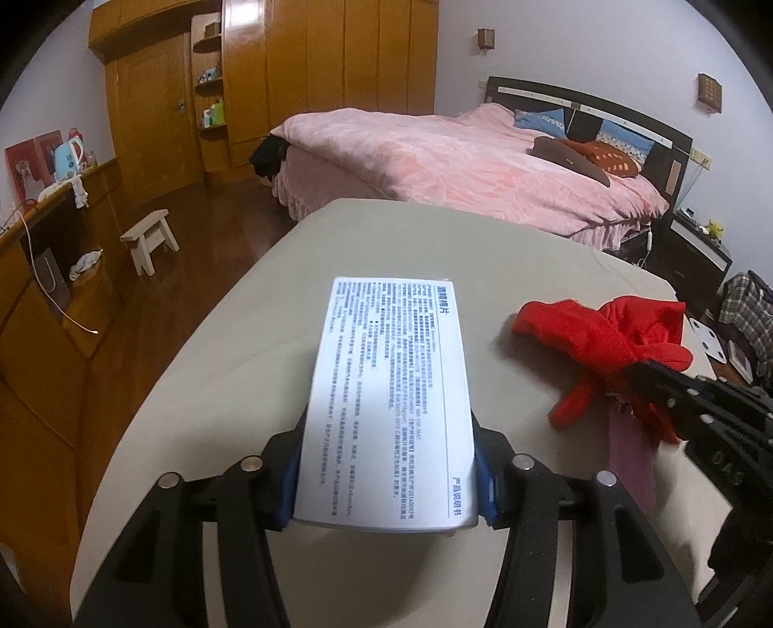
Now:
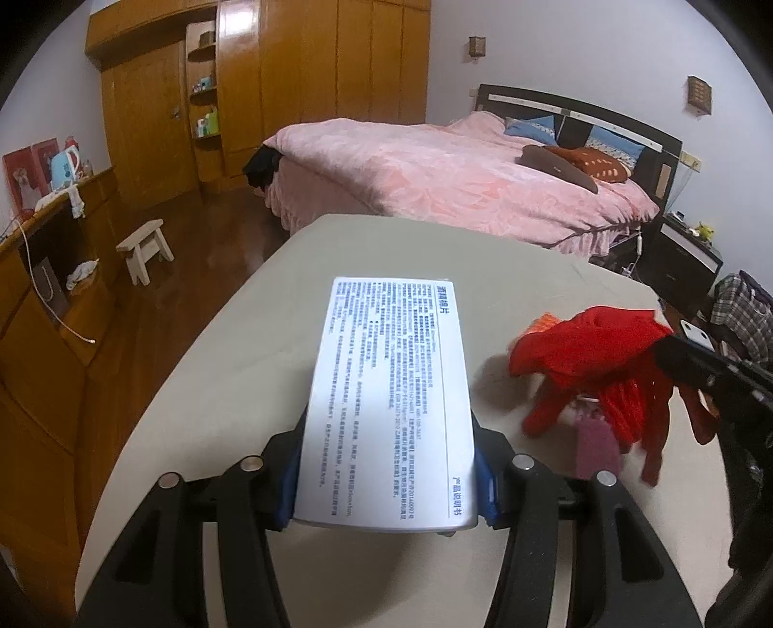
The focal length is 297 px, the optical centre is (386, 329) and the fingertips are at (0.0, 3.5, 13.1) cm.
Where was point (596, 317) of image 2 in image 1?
[625, 307]
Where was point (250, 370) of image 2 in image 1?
[250, 363]
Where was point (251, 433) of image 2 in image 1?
[251, 430]
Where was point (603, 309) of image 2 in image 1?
[632, 299]
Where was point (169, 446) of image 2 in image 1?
[167, 443]
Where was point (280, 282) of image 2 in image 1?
[282, 274]
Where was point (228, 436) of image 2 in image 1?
[228, 434]
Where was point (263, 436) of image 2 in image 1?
[263, 435]
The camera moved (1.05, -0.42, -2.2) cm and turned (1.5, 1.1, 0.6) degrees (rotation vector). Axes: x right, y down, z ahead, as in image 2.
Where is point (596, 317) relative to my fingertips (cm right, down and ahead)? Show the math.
In image 1: (625, 307)
Lens distortion: too large to triangulate
Depth ≈ 20.2 cm
Right of the camera ≈ 17.5 cm
Down from the camera ≈ -1.0 cm
Offset = (right, down, depth) − fingertips = (17.5, -1.0, 20.2) − (0.0, 3.5, 13.1) = (17.5, -4.5, 7.1) cm
Between the fingers? no
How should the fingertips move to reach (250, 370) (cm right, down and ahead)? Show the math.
In image 1: (250, 363)
Lens distortion: small
Without the rotation = (250, 363) rotated by (-1.5, -1.1, -0.6) degrees = (243, 373)
Shift in x = 243 − 250 = -7 px, too small to triangulate
Depth ≈ 22.2 cm
Right of the camera ≈ -11.1 cm
Down from the camera ≈ 3.3 cm
Offset = (right, down, depth) − fingertips = (-11.1, 3.3, 22.2) − (0.0, 3.5, 13.1) = (-11.1, -0.2, 9.1) cm
Between the fingers? no
